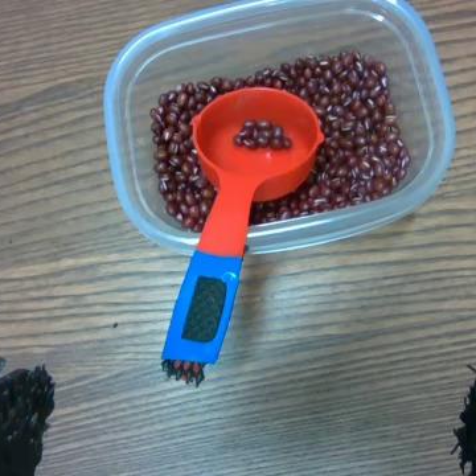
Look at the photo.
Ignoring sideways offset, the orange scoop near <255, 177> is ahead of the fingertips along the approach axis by 12.2 cm.
